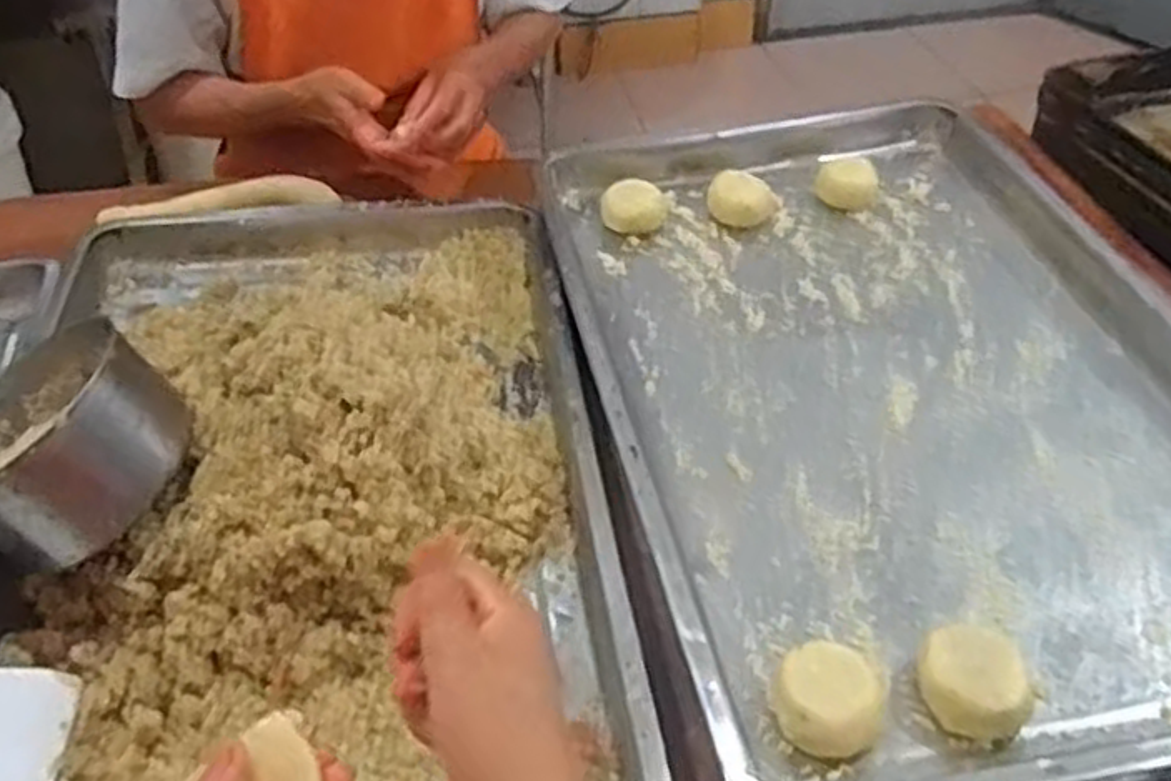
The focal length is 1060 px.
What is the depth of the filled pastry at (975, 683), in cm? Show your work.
Edges: (976, 624), (976, 743)
Real size: about 6.1 cm
Apparent size = 743 - 624 = 119 px
Depth = focal length * real size / apparent size = 1060 * 6.1 / 119 = 54.3 cm
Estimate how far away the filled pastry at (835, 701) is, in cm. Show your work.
Edges: (828, 640), (828, 762)
Real size: about 6.2 cm
Apparent size = 762 - 640 = 122 px
Depth = focal length * real size / apparent size = 1060 * 6.2 / 122 = 53.9 cm
